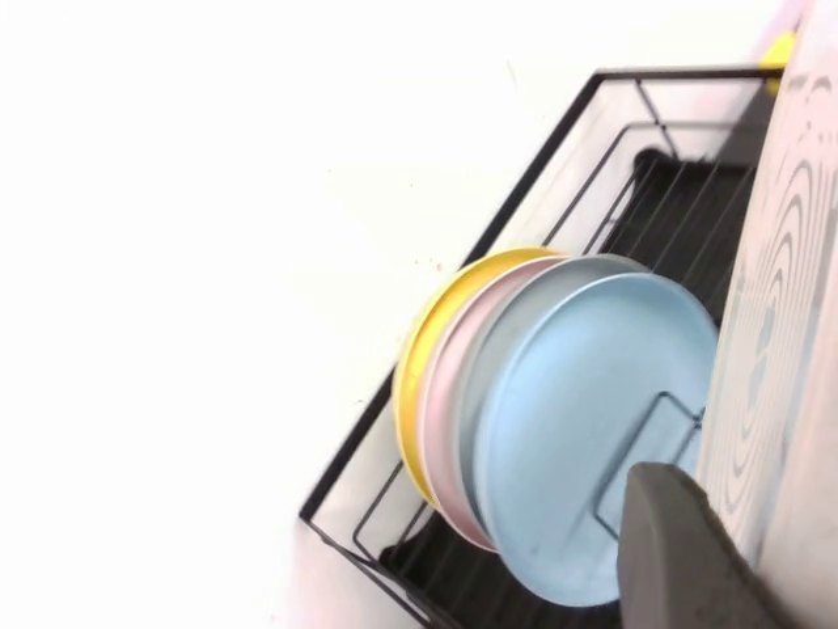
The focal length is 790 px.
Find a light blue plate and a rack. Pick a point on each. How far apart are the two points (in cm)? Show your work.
Light blue plate: at (571, 418), depth: about 43.5 cm
Rack: at (652, 190), depth: about 67.0 cm
Gap across the image: about 20.1 cm
Depth gap = 67.0 - 43.5 = 23.5 cm
Straight-line distance = sqrt(gap across the image^2 + depth gap^2) = sqrt(20.1^2 + 23.5^2) = 30.9 cm
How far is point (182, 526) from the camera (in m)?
0.492
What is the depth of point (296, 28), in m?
0.474
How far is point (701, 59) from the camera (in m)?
0.647
